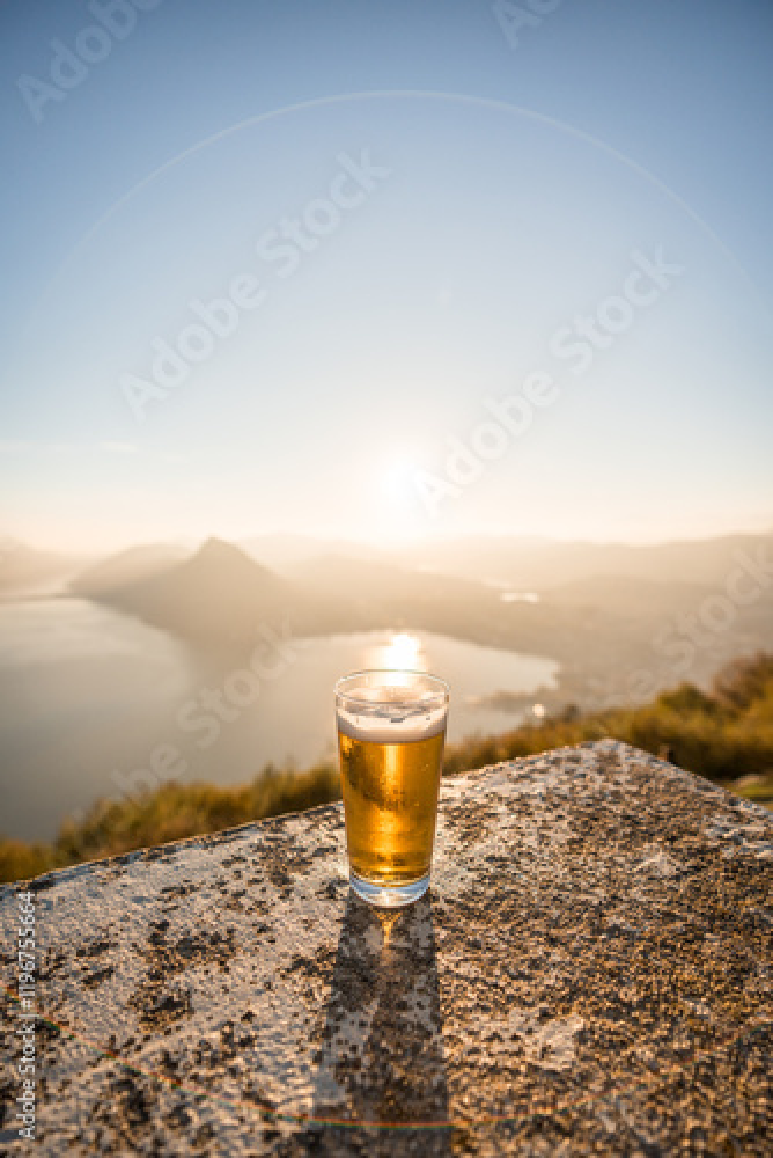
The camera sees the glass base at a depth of 432 mm.
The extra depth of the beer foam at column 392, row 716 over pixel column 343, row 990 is 70 mm.
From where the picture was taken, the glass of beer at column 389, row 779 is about 437 mm away.
